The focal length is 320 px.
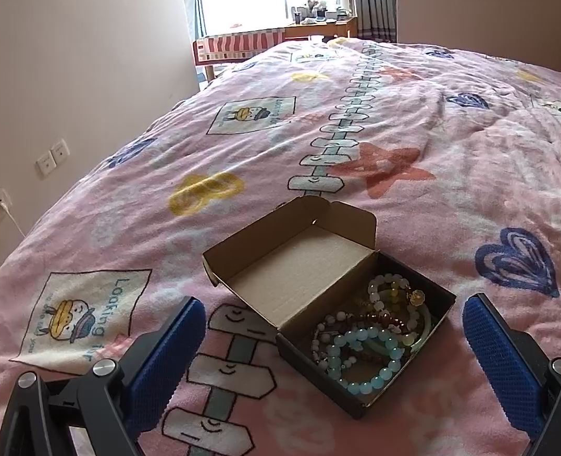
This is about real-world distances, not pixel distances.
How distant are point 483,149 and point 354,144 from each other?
25.7 cm

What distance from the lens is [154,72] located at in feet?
5.421

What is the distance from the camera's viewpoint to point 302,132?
0.607 metres

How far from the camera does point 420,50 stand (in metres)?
1.103

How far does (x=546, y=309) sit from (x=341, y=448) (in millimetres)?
276

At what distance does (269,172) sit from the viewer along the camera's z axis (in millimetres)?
515

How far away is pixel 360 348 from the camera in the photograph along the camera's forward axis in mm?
283

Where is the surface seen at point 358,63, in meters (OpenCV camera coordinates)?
(0.244, -0.549, 0.947)

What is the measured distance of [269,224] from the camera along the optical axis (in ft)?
1.265

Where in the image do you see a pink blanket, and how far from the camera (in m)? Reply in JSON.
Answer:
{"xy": [465, 168], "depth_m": 0.467}

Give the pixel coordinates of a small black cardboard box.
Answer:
(306, 353)

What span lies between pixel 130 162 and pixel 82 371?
1.424 feet

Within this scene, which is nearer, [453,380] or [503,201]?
[453,380]

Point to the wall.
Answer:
(48, 158)

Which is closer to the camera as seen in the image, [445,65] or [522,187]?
[522,187]

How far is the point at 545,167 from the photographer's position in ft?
1.452

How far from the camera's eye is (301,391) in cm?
26.3

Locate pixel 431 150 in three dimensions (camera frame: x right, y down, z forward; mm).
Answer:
(273, -142, 526)

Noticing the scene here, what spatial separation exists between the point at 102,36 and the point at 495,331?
180.0 cm

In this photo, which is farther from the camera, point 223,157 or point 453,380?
point 223,157
